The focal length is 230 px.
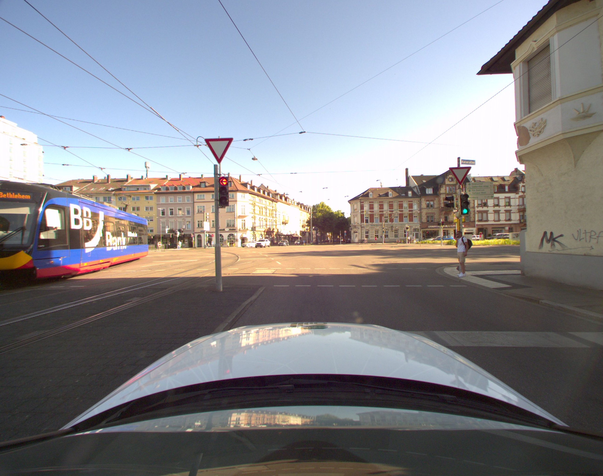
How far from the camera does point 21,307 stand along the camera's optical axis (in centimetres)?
490

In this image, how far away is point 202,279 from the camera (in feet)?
26.5

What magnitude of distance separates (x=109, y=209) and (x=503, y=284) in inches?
659

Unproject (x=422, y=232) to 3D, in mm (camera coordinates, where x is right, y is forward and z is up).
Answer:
(29513, 57120, 1049)

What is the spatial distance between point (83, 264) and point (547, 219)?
53.8 ft

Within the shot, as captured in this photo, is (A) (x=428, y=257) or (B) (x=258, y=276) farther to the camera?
(A) (x=428, y=257)

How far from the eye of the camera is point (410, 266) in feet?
37.0

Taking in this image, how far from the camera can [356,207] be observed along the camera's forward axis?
58.6m

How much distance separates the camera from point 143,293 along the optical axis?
6121mm

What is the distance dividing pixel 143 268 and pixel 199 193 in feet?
170

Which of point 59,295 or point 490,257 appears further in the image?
point 490,257

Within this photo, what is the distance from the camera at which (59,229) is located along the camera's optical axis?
8.44 metres

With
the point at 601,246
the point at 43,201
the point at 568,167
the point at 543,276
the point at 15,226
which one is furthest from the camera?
the point at 15,226

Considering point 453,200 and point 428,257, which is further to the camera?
point 428,257

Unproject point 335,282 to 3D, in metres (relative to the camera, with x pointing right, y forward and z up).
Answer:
(0.98, 7.51, -1.51)

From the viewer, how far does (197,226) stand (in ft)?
192

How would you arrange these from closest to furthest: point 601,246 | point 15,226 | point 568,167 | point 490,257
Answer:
point 601,246
point 568,167
point 15,226
point 490,257

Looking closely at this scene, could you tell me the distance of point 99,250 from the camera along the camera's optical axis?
33.4ft

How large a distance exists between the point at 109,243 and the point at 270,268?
8242 mm

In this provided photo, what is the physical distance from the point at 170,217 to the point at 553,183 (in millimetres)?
66802

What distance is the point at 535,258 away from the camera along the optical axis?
721cm

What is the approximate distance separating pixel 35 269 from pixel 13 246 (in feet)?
4.86

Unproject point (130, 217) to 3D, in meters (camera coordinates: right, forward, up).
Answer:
(-11.42, 14.70, 1.22)
